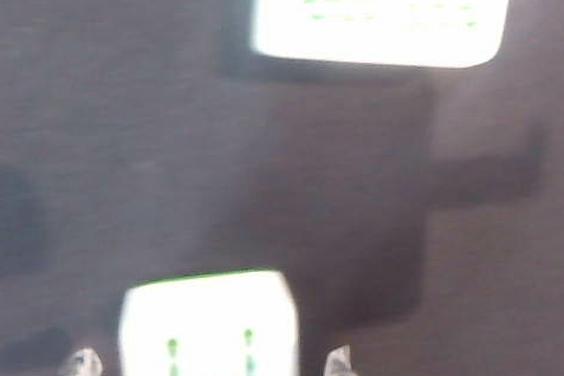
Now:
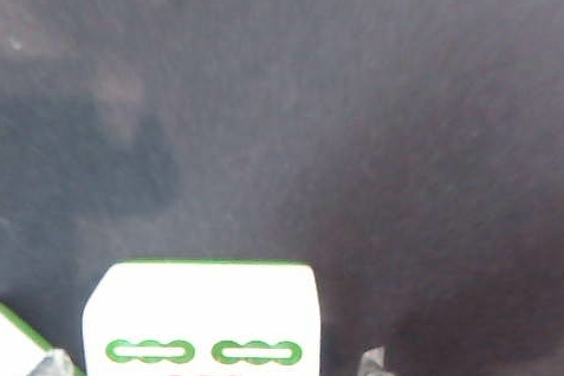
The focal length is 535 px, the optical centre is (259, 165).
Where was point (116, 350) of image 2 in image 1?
moved
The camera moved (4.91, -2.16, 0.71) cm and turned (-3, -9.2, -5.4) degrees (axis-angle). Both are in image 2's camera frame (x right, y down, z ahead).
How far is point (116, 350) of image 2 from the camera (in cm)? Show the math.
Same point in image 1: it moved, so can't triangulate
Depth ≈ 10.0 cm
